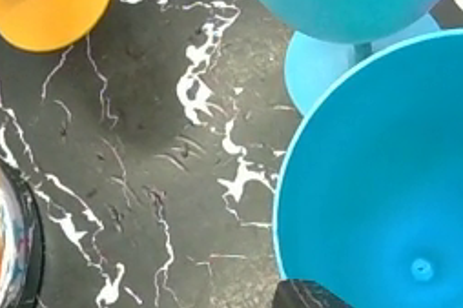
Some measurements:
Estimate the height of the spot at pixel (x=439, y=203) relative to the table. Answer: 8 centimeters
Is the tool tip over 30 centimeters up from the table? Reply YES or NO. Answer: NO
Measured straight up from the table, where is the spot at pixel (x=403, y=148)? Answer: 11 centimeters
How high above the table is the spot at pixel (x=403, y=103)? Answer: 13 centimeters
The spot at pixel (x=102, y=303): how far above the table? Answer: 0 centimeters
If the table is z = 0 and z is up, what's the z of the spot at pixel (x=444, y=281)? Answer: 6 centimeters
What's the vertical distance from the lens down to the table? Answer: 33 centimeters
